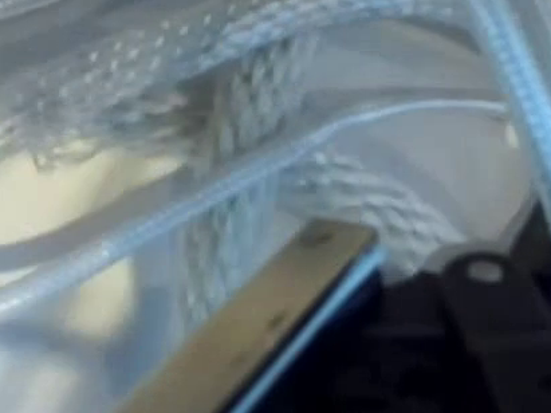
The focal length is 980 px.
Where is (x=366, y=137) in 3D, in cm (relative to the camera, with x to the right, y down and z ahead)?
(2.3, -1.8, 24.9)

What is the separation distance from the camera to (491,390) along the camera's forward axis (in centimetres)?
10.1

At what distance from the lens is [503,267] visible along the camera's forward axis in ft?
0.424

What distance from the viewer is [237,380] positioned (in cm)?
10.7

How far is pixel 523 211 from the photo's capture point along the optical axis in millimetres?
159

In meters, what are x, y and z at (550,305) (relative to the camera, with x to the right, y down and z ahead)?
(0.034, 0.012, 0.119)

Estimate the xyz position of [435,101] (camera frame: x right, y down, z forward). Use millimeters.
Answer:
(40, -26, 244)

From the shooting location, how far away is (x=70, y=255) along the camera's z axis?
24.3 cm

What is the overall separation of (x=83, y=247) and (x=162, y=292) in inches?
1.00

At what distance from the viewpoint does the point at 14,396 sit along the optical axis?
26.0 cm

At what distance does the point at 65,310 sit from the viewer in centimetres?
25.6

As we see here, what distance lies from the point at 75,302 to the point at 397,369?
16.0 cm

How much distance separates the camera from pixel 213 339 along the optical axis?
11.5 cm

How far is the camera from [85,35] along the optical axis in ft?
0.777

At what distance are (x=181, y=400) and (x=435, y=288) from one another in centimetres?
3.7
